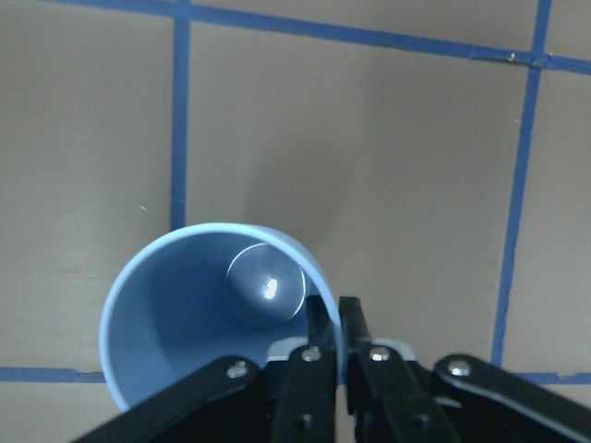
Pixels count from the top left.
I'm trying to figure out if the point at 17,256 or the point at 497,388 is closer to the camera. Which?

The point at 497,388

What is the distance between the camera and the point at 435,101?

About 299 millimetres

how far away is the point at 181,77 from the camera in this shot

About 275 millimetres

Where along the depth axis is the point at 55,131, counting from the camera?

About 269 millimetres

depth of the point at 152,397

About 98 millimetres

